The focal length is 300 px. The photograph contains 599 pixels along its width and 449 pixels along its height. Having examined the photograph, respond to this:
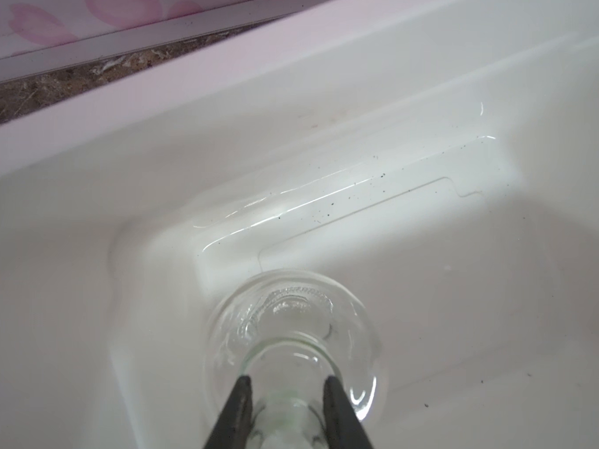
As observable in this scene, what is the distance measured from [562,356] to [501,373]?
0.051 meters

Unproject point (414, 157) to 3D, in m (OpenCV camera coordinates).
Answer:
(0.092, -0.051, 0.244)

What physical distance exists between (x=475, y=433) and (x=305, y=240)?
7.77 inches

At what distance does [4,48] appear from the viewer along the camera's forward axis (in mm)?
257

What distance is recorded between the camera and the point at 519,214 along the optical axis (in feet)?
0.819

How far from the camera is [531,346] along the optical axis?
24.7 centimetres

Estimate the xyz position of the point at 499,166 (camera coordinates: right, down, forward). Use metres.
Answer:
(0.162, -0.044, 0.250)

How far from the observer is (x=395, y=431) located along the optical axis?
241mm

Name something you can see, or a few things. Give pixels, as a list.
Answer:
- clear flask (295, 326)

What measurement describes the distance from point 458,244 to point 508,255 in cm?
4.1

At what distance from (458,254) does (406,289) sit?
5.0 cm

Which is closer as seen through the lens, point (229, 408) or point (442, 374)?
point (229, 408)

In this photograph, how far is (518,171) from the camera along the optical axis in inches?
9.86

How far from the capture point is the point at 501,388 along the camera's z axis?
0.244 metres

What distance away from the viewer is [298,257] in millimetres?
238

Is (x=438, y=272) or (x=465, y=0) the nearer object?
(x=465, y=0)

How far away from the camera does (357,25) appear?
84mm

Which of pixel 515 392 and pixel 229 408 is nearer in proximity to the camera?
pixel 229 408
